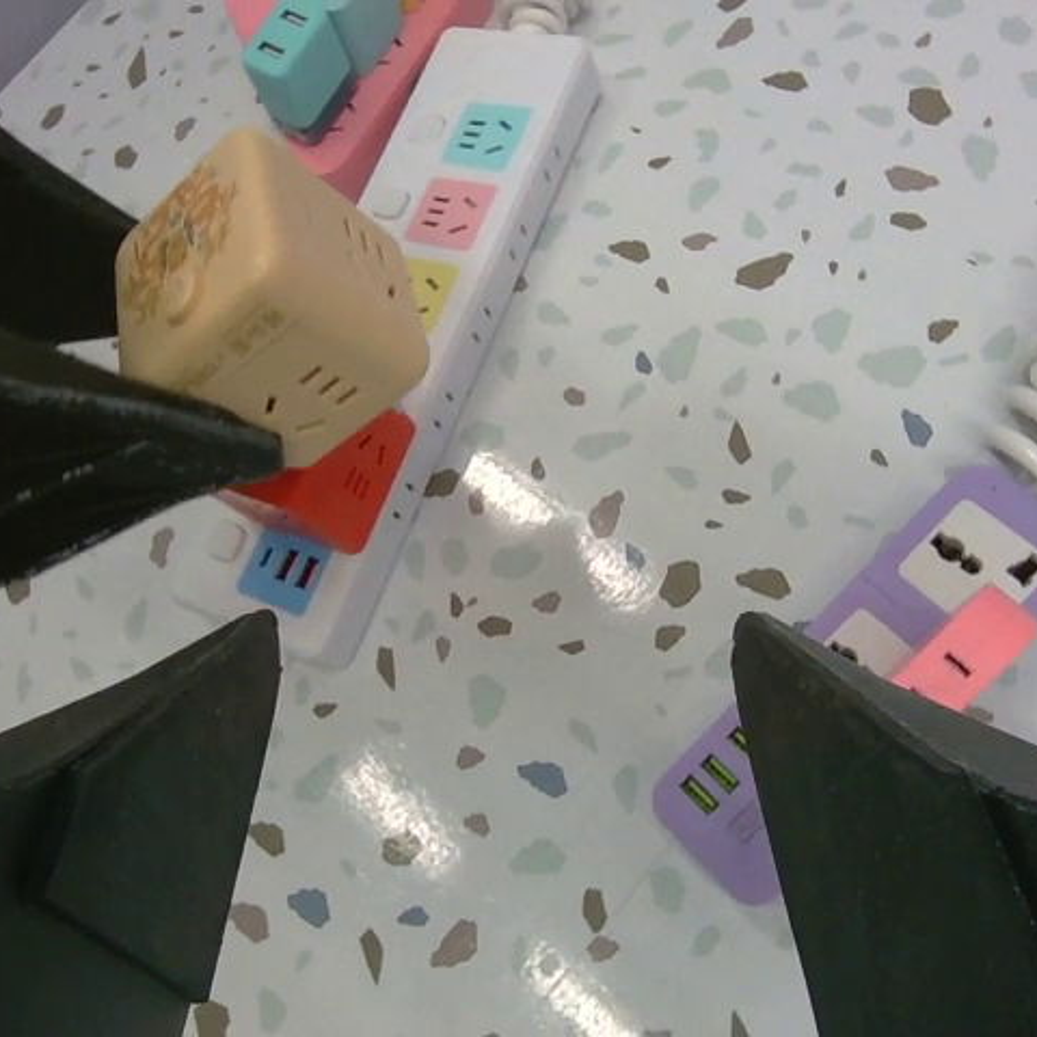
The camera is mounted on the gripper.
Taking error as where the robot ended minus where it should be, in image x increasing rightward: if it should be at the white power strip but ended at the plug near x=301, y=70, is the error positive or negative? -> negative
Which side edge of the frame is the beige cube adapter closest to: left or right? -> left
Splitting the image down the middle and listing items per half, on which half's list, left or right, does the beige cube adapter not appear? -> right
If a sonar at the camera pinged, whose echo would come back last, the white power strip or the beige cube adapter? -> the white power strip
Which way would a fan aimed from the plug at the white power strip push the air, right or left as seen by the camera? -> right
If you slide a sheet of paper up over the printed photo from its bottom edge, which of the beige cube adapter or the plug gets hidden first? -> the beige cube adapter
